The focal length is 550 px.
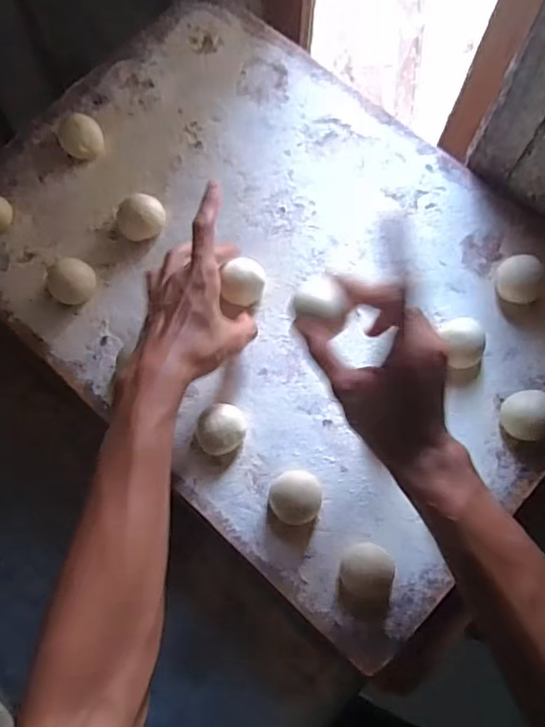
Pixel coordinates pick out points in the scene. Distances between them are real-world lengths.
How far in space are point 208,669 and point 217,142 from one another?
0.54 m

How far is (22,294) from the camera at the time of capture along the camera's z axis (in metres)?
0.53

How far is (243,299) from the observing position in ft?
1.70

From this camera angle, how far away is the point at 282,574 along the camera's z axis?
1.474 ft

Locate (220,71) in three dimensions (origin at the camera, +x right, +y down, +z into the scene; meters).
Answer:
(-0.057, -0.309, 0.633)

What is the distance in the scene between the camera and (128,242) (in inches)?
22.03

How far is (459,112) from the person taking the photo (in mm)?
659

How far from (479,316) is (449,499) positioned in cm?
22.3

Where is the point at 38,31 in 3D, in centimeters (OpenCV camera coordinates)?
(-44.9, -62.5, 112.3)

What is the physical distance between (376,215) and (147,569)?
0.40 m

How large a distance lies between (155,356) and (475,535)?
25.7 cm

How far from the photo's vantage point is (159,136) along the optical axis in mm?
594

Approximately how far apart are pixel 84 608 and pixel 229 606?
280 mm

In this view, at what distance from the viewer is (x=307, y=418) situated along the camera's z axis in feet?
1.63

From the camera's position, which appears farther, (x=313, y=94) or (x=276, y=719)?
(x=313, y=94)

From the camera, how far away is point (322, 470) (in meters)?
0.48

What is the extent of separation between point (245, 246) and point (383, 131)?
190 mm

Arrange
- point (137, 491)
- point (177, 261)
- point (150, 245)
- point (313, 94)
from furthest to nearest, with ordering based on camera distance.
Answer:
point (313, 94)
point (150, 245)
point (177, 261)
point (137, 491)

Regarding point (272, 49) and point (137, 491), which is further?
point (272, 49)

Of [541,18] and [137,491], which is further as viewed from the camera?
[541,18]

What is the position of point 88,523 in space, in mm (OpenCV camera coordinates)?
(-122, 107, 353)

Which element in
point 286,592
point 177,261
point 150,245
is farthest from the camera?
point 150,245

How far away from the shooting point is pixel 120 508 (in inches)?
13.94
